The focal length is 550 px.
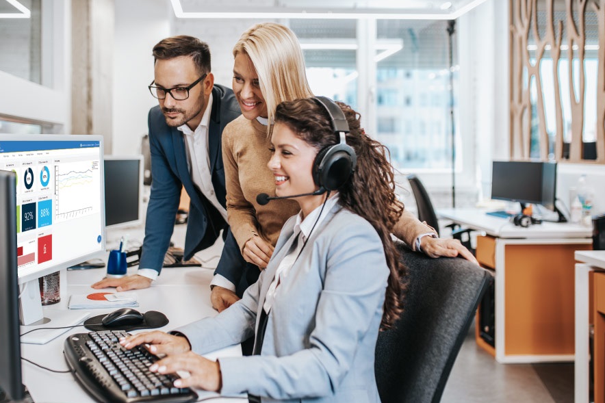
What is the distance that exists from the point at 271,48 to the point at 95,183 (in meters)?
0.60

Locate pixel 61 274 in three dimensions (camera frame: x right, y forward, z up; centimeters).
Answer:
(-70, 159, -21)

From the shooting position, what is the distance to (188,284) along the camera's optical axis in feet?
5.77

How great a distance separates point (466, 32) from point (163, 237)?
4.34 meters

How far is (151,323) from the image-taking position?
4.23 feet

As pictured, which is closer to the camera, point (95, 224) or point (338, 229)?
point (338, 229)

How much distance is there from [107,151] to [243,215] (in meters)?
1.85

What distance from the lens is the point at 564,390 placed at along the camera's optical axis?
2.69 metres

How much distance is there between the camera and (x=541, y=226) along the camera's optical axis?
10.7 ft

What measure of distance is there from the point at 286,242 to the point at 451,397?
69.3 inches

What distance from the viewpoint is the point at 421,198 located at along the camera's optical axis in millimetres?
3511

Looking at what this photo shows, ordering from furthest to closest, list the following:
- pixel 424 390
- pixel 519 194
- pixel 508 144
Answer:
pixel 508 144
pixel 519 194
pixel 424 390

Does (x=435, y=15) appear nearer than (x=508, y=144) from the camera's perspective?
Yes

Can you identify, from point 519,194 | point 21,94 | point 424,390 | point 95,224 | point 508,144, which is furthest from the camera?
point 508,144

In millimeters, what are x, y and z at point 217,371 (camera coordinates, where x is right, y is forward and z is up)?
(-144, 924, -288)

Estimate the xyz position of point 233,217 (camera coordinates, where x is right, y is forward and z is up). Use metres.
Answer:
(-0.20, 1.54, -0.04)

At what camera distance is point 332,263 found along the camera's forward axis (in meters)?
1.01

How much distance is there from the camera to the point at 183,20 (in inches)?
190

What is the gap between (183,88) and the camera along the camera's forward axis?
5.49 ft

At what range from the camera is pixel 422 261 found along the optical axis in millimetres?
1123

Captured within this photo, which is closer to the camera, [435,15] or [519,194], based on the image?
[435,15]

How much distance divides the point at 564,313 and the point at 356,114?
2.51 m

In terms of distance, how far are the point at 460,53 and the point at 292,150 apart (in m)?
4.60
